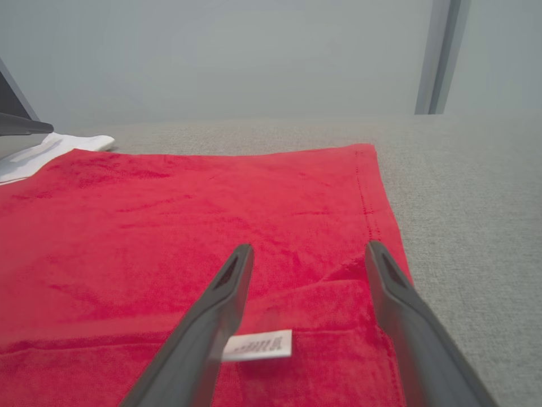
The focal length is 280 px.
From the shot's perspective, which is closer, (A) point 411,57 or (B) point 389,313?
(B) point 389,313

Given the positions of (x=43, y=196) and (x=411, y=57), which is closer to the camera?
(x=43, y=196)

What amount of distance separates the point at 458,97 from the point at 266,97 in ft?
1.385

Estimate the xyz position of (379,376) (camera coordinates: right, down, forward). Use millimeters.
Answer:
(42, 68, 101)

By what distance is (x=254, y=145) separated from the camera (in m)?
0.297

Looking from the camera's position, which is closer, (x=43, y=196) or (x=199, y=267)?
(x=199, y=267)

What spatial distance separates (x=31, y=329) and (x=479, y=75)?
2.465ft

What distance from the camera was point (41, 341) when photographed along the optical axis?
13.2cm

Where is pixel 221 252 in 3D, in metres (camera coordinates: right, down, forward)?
(-0.030, 0.030, 0.170)

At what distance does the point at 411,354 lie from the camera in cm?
6.0

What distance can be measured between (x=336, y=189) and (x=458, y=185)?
95mm

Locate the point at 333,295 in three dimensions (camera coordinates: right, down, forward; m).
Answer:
(0.029, 0.043, 0.124)

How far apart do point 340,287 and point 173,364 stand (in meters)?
0.083

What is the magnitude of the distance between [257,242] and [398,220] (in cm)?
9.5

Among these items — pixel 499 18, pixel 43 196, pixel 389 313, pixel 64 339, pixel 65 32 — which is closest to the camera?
pixel 389 313

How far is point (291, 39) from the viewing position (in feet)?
1.940

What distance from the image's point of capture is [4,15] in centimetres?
68.7

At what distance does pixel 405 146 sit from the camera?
0.261 metres

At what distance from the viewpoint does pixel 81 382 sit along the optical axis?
0.119 metres

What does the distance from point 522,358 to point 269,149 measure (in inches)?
9.64

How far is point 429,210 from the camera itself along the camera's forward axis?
181 mm

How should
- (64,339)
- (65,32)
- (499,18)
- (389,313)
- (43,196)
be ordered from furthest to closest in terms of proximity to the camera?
(65,32) → (499,18) → (43,196) → (64,339) → (389,313)

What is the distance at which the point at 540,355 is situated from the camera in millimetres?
102
